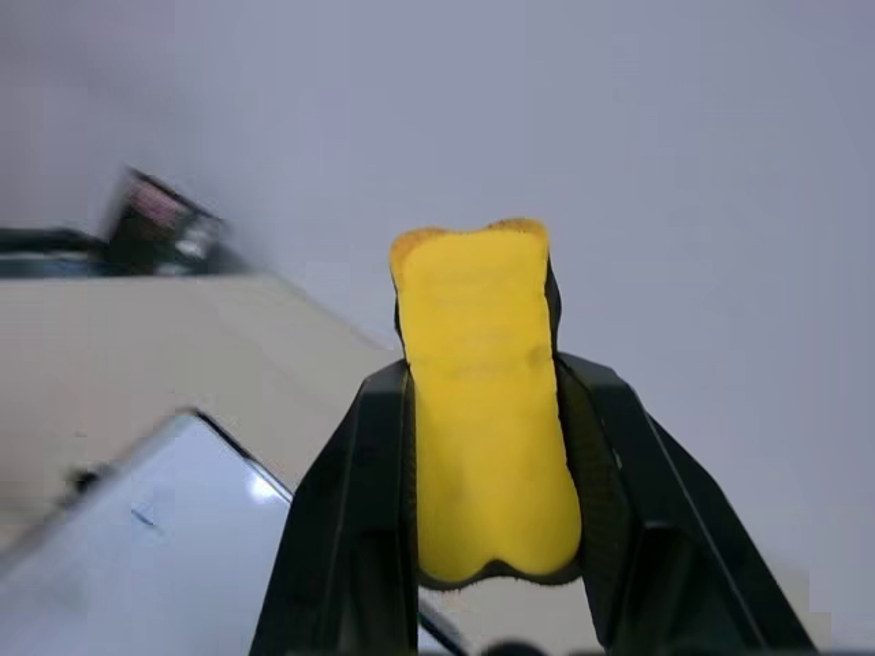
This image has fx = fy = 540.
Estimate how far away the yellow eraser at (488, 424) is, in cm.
9.1
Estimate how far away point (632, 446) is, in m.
0.069
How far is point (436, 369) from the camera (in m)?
0.089
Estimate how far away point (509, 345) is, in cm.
9.0
